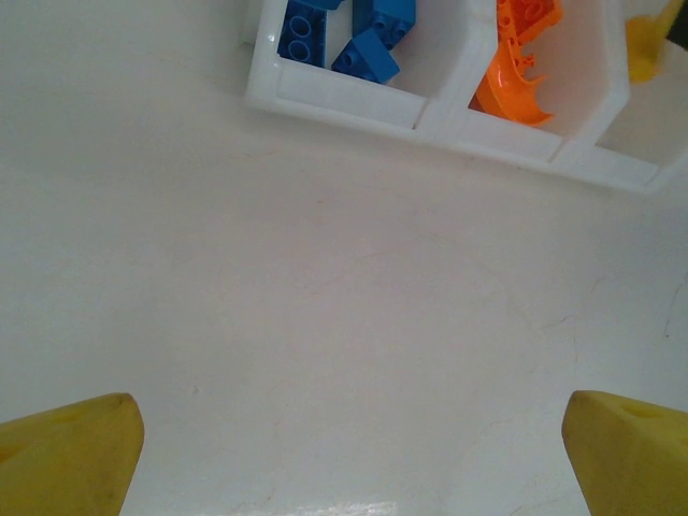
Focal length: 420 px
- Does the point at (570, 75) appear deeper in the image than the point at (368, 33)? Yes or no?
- Yes.
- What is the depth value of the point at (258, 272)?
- ~0.24 m.
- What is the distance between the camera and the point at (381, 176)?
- ~0.29 m.
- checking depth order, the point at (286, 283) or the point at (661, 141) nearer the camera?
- The point at (286, 283).
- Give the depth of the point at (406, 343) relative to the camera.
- ~0.28 m.
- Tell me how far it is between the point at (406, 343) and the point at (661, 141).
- ~0.29 m.
